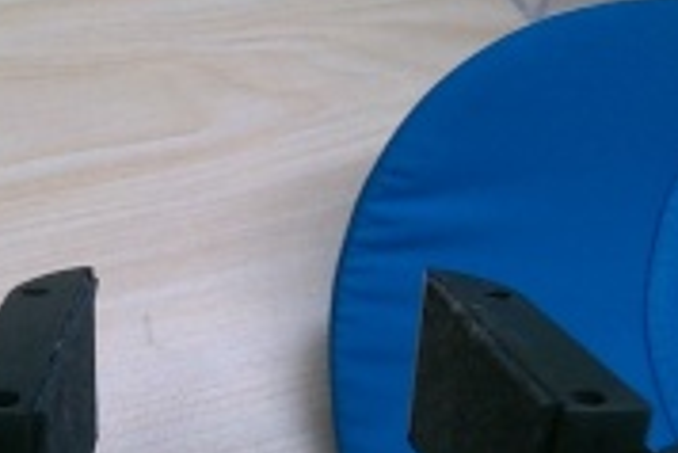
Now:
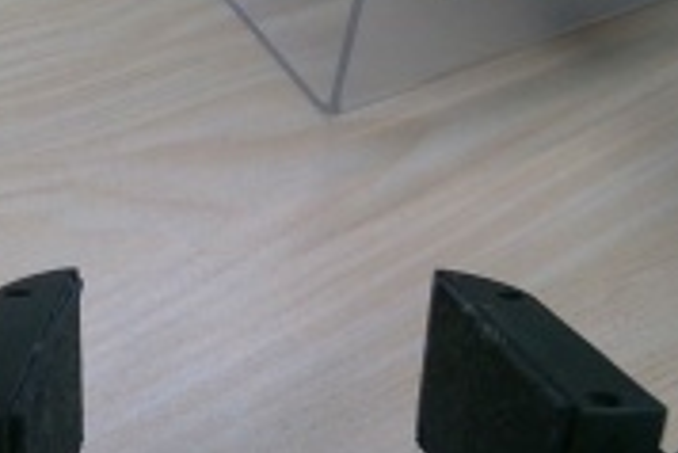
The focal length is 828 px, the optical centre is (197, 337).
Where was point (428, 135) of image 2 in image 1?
hidden
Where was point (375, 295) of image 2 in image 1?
hidden
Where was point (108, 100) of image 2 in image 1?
out of view
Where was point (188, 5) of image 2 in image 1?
out of view
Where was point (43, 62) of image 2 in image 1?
out of view
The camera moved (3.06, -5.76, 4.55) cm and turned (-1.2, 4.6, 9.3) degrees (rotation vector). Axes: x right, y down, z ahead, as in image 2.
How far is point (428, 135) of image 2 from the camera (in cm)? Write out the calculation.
In image 1: hidden, so can't triangulate
Depth by eye: about 19.7 cm
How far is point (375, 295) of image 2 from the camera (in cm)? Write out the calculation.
In image 1: hidden, so can't triangulate
Depth by eye: about 17.1 cm
